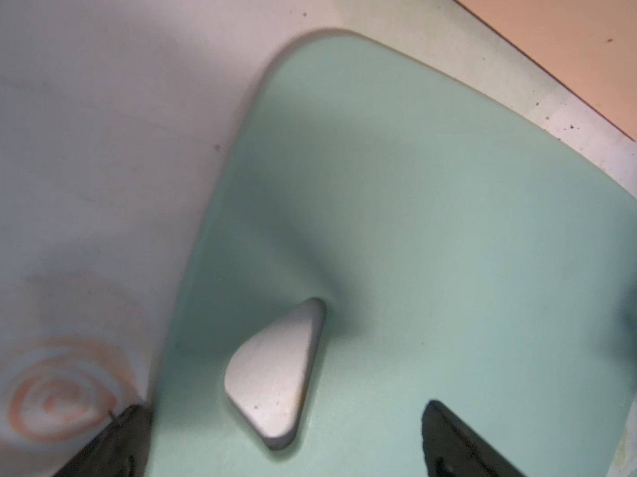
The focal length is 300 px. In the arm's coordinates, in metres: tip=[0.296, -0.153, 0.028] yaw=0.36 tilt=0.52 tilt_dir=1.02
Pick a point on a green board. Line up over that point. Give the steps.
Green board: pixel (399, 202)
Where the gripper would land: (270, 365)
Offset right in the picture ~ 0.054 m
Offset up in the picture ~ 0.055 m
Picture right, in the arm's axes = (cos(yaw), sin(yaw)) = (cos(0.36), sin(0.36)) = (0.936, 0.352)
Picture up, in the arm's axes = (-sin(yaw), cos(yaw)) = (-0.352, 0.936)
Move = offset right * picture right + offset up * picture up = 0.054 * (0.936, 0.352) + 0.055 * (-0.352, 0.936) = (0.031, 0.070) m
Goal = tip + move = (0.296, -0.153) + (0.031, 0.070) = (0.327, -0.083) m
Distance to move = sqrt(0.031**2 + 0.070**2) = 0.077 m
Already lined up (within 0.02 m)? 0.077 >= 0.02, so no
